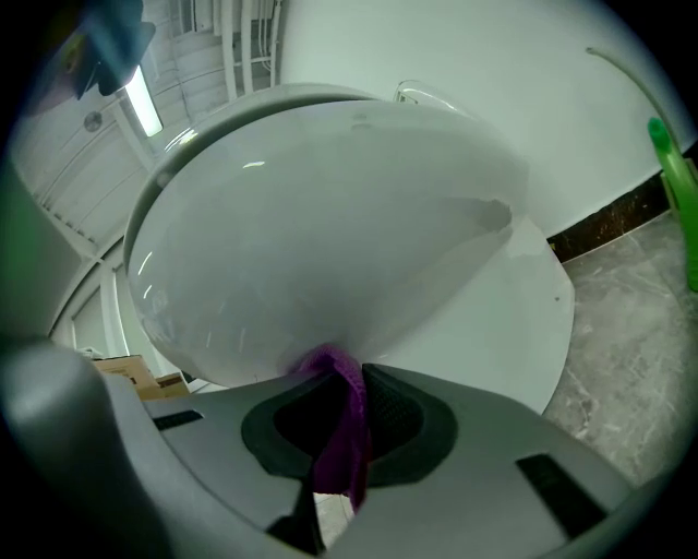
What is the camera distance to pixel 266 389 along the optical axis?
65 millimetres
